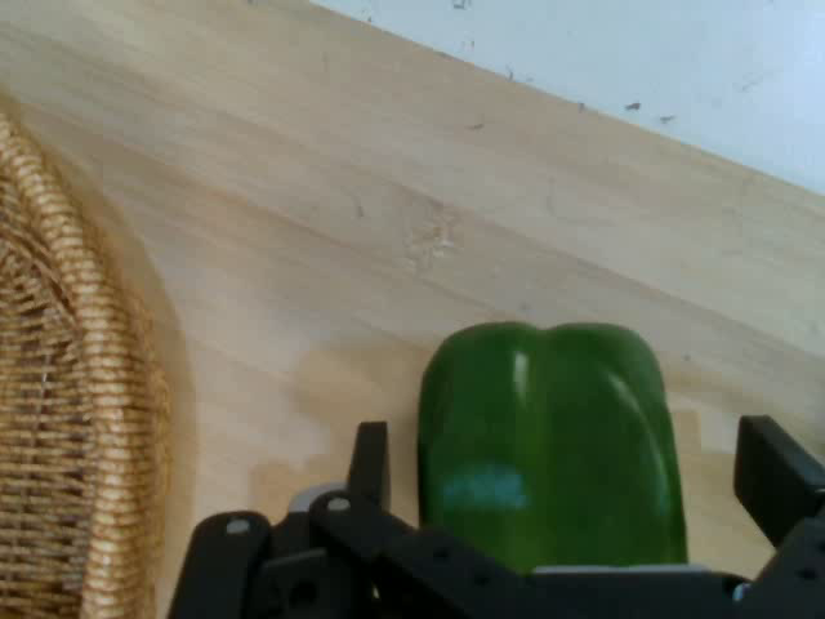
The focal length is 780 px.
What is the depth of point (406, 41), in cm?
25.7
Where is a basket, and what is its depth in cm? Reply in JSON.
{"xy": [53, 444], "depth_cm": 24.4}
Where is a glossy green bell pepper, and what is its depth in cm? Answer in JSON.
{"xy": [548, 467], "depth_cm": 17.4}
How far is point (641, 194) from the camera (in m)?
0.241
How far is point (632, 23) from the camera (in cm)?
24.8
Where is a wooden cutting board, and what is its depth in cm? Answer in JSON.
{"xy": [322, 196], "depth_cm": 25.4}
